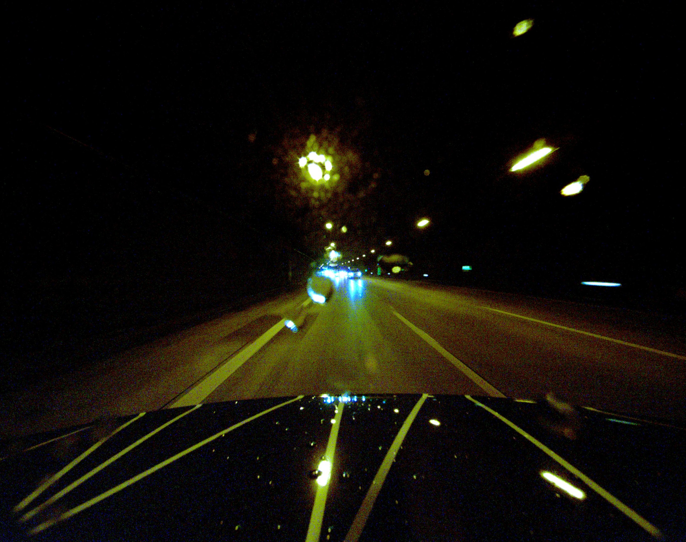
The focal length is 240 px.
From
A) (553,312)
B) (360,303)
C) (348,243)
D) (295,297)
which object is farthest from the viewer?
(348,243)

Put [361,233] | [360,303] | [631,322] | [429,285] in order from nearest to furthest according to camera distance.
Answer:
[631,322] → [360,303] → [429,285] → [361,233]

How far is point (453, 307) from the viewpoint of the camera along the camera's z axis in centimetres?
990

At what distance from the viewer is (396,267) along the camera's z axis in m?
44.4

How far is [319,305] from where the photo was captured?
455 inches

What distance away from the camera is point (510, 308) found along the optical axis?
905 cm

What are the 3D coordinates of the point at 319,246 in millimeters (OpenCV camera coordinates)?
(-3539, -3921, 34676)

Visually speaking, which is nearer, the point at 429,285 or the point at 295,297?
the point at 295,297

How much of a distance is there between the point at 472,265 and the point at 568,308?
36.4 feet

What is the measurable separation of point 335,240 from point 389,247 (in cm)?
911

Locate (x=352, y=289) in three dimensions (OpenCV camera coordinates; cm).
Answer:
(71, 133, 2040)

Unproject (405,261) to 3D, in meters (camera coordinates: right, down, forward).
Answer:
(9.92, -1.99, 38.89)

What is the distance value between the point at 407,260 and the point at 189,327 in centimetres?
3433

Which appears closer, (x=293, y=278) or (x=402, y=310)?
(x=402, y=310)

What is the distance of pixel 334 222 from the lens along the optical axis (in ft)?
61.7

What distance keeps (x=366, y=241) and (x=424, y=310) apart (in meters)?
22.1

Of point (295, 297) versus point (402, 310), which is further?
point (295, 297)

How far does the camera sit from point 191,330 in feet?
23.8

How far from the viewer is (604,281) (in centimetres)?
962

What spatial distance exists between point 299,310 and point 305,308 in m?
0.34

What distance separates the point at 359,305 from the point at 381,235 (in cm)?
1827

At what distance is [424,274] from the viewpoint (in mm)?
30528

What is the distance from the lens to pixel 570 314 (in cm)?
776
